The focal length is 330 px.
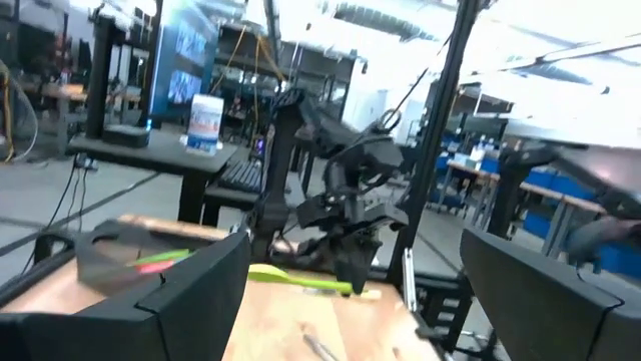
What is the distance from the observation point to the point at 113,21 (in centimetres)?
98.3

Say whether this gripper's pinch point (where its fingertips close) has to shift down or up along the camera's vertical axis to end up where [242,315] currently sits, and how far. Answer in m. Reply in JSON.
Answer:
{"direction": "down", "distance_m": 0.221}

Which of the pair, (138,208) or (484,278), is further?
(138,208)

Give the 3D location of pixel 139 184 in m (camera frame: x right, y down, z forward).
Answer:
(-2.117, 0.002, 3.724)

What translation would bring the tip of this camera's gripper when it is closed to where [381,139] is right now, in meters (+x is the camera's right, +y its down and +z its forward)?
(0.076, -0.085, 0.375)

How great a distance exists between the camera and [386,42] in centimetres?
514.3

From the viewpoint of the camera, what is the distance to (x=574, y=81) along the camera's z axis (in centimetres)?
503.8

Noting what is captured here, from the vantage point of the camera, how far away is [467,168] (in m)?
5.192

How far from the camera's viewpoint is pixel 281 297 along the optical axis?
2.224ft

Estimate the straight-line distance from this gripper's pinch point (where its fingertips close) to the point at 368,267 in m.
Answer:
0.362

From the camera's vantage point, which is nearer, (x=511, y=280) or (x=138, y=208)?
(x=511, y=280)

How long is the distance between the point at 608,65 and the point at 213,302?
20.952ft

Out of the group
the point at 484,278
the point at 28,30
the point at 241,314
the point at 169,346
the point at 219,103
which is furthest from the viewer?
the point at 28,30

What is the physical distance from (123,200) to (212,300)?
11.947 feet

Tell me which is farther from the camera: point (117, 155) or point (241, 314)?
point (117, 155)

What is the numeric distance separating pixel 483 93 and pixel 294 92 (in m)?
5.942

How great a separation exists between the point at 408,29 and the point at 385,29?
332 millimetres

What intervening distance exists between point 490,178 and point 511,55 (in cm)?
171.3

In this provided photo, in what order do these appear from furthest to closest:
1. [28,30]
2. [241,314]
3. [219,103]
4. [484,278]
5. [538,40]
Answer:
[538,40]
[28,30]
[219,103]
[241,314]
[484,278]

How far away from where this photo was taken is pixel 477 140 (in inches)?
231.22

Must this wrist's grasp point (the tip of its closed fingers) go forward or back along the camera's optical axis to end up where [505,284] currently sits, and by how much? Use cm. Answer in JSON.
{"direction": "back", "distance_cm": 2.5}

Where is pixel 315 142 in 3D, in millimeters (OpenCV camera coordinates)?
(-12, -70, 559)

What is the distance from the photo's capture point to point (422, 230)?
4502mm

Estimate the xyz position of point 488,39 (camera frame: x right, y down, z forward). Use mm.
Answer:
(2195, -1913, 4269)

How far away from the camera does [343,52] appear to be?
5208 mm

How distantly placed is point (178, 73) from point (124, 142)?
0.295m

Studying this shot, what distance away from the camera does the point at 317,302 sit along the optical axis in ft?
2.270
